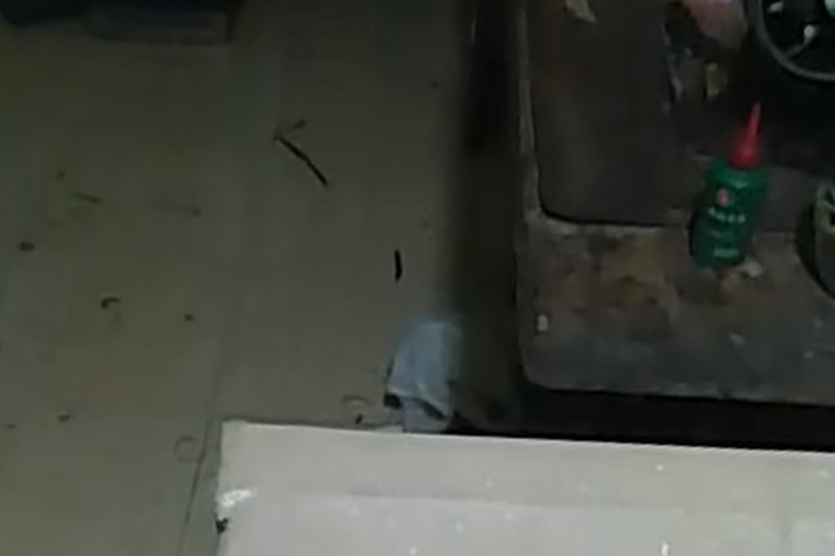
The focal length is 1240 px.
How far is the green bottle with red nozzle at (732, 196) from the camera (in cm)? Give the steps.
Edge pixels: (756, 102), (710, 268)
Physical span ≈ 12.0 cm
Span in pixels = √((756 - 710)² + (268 - 102)²) = 172 px
Depth = focal length × physical span / span in pixels = 1240 × 12.0 / 172 = 86.5 cm
